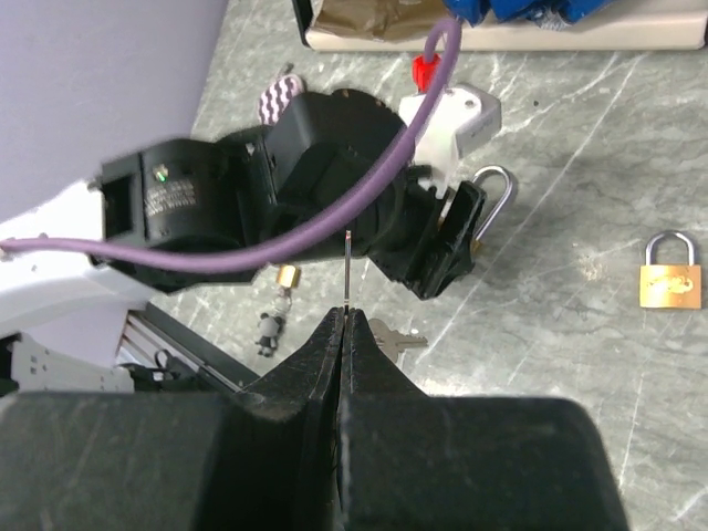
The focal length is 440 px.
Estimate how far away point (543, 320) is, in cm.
36.9
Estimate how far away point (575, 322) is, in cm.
35.3
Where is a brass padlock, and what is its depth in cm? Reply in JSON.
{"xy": [667, 284], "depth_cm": 30.9}
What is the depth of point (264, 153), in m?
0.245
